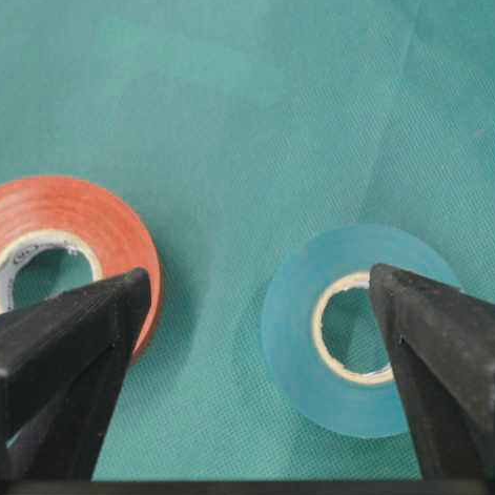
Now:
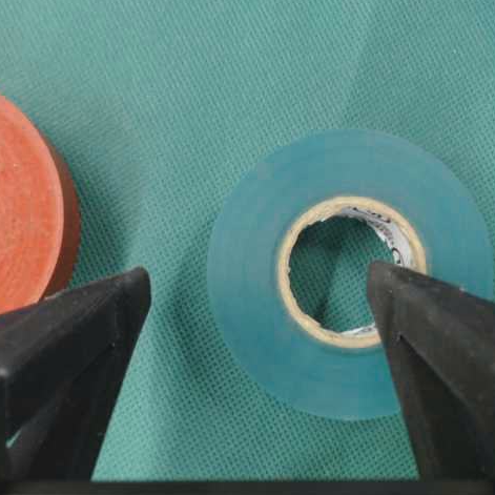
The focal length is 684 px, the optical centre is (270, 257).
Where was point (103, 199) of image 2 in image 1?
[181, 271]
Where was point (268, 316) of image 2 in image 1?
[305, 359]
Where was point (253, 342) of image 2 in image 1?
[294, 377]
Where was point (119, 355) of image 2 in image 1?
on the gripper
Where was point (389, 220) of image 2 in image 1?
hidden
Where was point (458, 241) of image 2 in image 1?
hidden
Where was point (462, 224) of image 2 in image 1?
hidden
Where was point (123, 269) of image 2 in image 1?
[195, 324]
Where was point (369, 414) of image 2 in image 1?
[380, 433]
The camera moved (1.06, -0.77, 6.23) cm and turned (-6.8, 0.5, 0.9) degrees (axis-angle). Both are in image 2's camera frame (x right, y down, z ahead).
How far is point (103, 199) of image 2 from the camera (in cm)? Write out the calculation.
Same point in image 1: (181, 271)
Lens distortion: small
Corrected for the turn = (181, 271) rotated by (6.8, -0.5, -0.9) degrees = (174, 191)
Parallax in x = 174 − 103 = 71 px
Pixels from centre = 174 − 270 = -96 px
Depth = (focal length × move right − pixels from centre × move ahead) ÷ parallax = (684 × 1.06 − (-96) × 6.23) ÷ 71 = (725.04 − (-598.08)) ÷ 71 = 1323.12 ÷ 71 = 18.6 cm
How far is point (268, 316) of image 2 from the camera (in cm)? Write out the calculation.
Same point in image 1: (305, 359)
Lens distortion: small
Corrected for the turn = (305, 359) rotated by (6.8, -0.5, -0.9) degrees = (300, 277)
Parallax in y = 277 − 316 = -39 px
Pixels from centre = 277 − 257 = 20 px
Depth = (focal length × move down − pixels from centre × move ahead) ÷ parallax = (684 × (-0.77) − 20 × 6.23) ÷ (-39) = (-526.68 − 124.6) ÷ (-39) = -651.28 ÷ (-39) = 16.7 cm
